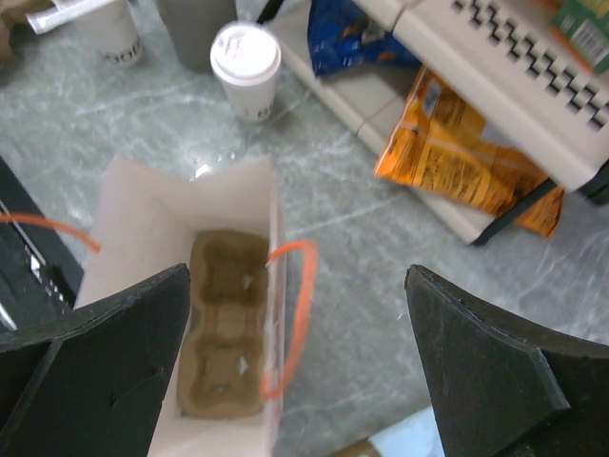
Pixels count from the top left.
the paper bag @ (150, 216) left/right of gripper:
Left.
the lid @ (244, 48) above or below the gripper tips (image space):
Above.
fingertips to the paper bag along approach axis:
13.1 cm.
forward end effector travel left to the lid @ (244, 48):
39.1 cm.
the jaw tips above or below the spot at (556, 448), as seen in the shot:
Above.
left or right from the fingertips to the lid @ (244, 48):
Left.
